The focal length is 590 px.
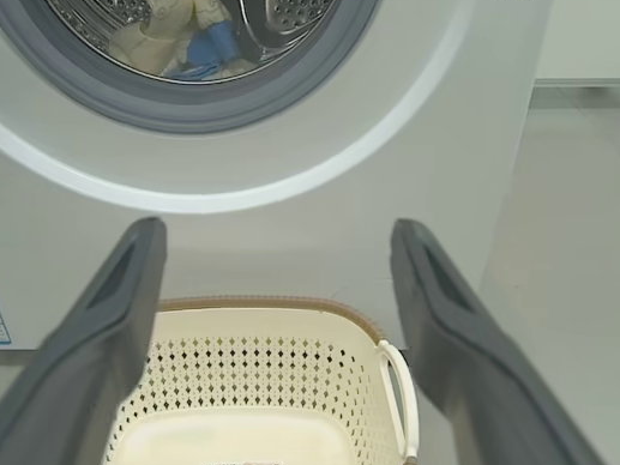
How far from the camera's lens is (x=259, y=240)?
58.0 centimetres

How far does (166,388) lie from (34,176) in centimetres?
25.6

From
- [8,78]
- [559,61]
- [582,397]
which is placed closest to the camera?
[8,78]

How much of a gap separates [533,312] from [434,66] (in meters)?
0.426

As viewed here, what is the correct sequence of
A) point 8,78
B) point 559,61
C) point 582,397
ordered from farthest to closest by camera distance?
point 559,61, point 582,397, point 8,78

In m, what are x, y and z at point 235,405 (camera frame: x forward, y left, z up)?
(0.639, 0.078, -0.180)

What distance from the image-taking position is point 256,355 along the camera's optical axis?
615 millimetres

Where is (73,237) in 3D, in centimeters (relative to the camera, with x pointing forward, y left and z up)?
(56.9, 23.2, -0.6)

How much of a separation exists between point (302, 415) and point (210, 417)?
0.315 ft

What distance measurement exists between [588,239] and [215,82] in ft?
2.143

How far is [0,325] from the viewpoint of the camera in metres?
0.643

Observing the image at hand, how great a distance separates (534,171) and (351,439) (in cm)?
65.1

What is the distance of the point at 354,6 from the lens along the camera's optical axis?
17.70 inches

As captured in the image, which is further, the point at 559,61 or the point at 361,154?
the point at 559,61

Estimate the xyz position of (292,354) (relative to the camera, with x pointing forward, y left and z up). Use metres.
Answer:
(0.614, 0.019, -0.122)

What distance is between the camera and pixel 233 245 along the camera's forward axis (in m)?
0.581

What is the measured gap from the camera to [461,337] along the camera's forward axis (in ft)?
0.255

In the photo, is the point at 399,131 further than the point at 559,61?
No

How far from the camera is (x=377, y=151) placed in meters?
0.520

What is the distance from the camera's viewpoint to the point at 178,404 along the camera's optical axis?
0.632m

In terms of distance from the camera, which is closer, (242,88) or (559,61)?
(242,88)

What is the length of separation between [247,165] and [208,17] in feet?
0.593

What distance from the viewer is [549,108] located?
126.7 centimetres
